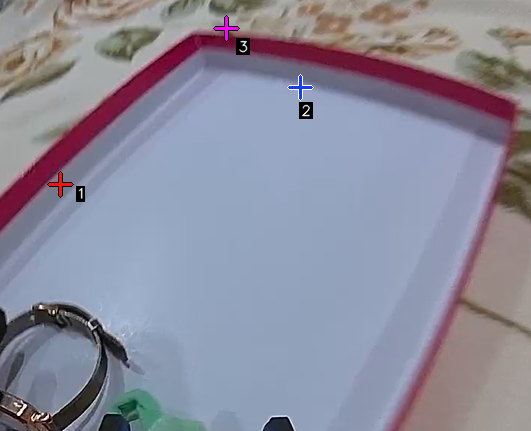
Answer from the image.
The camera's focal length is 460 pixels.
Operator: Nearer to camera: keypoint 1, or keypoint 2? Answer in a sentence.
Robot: Pretty sure it's keypoint 1.
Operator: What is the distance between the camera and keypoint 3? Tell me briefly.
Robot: Somewhere near 38.8 centimeters.
